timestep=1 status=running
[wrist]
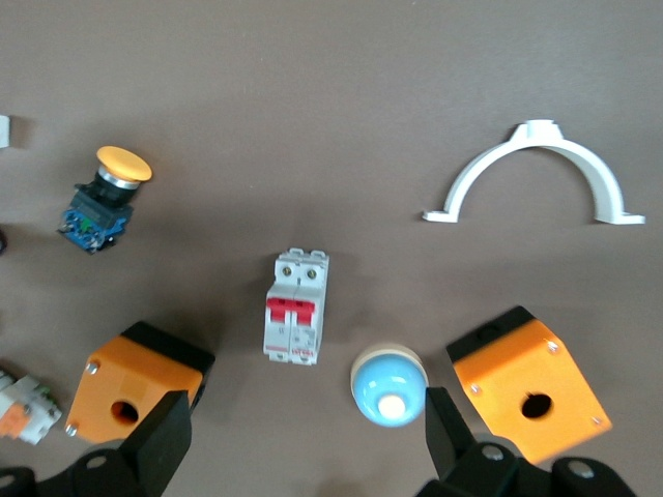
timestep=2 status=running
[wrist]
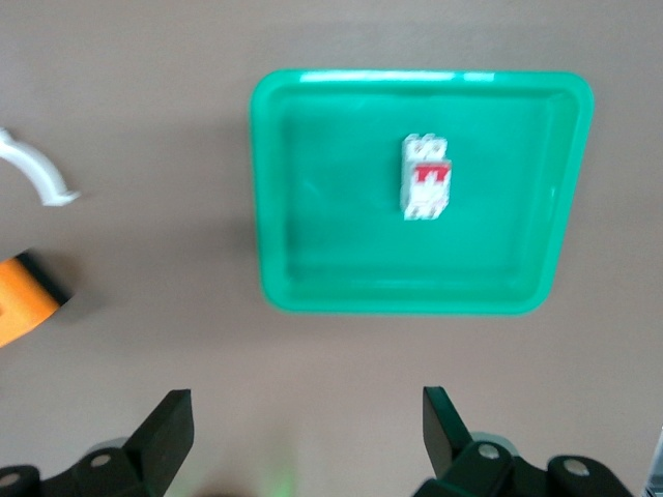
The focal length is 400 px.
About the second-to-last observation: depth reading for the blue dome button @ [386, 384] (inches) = 12
